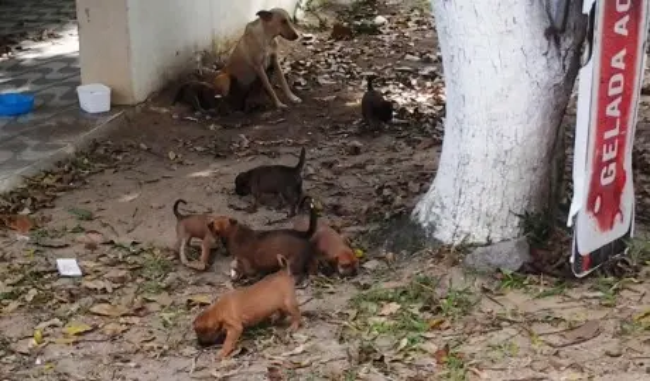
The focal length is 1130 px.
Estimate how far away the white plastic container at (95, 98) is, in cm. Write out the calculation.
Endpoints: (78, 98), (111, 98)
True span ≈ 25.3 cm
Span in pixels = 111 - 78 = 33 px
Depth = focal length × true span / span in pixels = 1130 × 25.3 / 33 = 866.3 cm
